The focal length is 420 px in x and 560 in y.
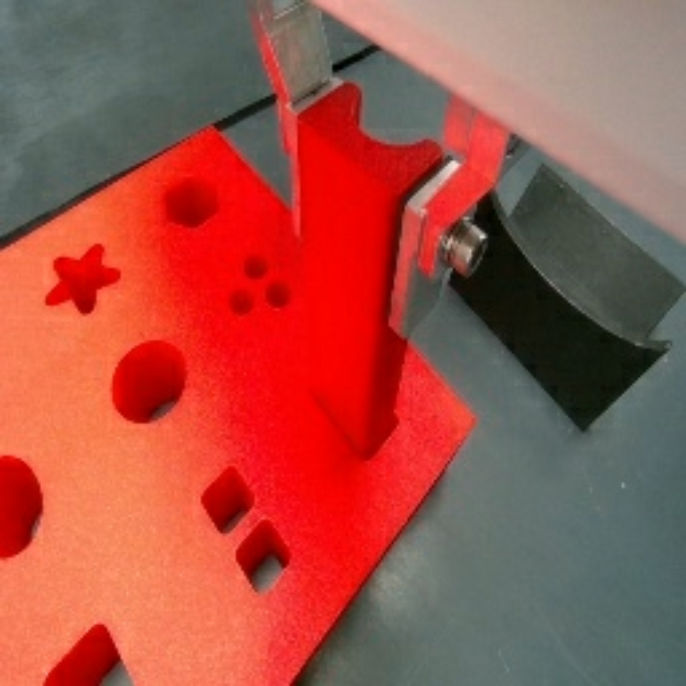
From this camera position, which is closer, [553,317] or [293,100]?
[293,100]

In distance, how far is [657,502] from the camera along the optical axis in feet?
0.843

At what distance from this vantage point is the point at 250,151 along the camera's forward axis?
1.174ft

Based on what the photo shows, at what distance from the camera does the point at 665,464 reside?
268mm

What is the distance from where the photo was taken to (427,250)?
0.110 metres

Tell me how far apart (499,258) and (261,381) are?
165 millimetres

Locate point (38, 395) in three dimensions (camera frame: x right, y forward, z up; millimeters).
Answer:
(-141, 198, -18)

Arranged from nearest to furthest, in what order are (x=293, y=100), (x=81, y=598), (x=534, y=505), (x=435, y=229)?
(x=435, y=229) < (x=293, y=100) < (x=81, y=598) < (x=534, y=505)

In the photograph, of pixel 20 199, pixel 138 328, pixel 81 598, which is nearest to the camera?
pixel 81 598

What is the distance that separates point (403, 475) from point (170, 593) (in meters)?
0.109

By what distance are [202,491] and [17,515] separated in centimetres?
10.3

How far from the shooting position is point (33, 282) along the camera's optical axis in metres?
0.225

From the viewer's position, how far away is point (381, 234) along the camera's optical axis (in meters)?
0.116

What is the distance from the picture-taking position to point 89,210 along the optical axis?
0.249 metres

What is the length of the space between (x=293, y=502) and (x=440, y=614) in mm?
97

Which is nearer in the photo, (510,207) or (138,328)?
(138,328)

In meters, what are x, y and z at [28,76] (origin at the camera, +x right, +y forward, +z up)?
(-0.213, 0.288, 0.140)

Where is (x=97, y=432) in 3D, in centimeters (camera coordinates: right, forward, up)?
(-11.0, 19.3, -3.0)

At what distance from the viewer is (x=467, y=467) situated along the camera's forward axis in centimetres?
25.6

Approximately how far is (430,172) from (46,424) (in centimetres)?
18.9

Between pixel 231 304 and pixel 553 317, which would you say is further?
pixel 553 317

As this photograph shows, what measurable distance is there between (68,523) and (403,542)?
164 mm

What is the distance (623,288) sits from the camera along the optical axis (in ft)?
0.996
